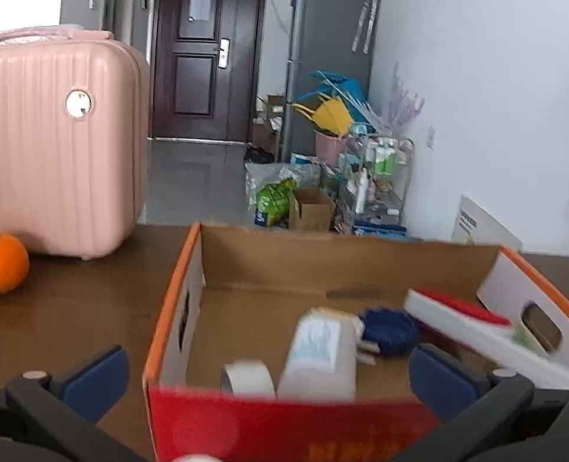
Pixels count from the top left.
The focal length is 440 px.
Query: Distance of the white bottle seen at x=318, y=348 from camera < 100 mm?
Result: no
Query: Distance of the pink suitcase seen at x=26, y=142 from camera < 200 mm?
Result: no
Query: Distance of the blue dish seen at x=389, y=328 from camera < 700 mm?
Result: yes
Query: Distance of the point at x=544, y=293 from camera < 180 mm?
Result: no
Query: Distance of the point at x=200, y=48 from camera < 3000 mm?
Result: no
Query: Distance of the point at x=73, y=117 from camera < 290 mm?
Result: no
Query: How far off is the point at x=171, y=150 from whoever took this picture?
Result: 4274 mm
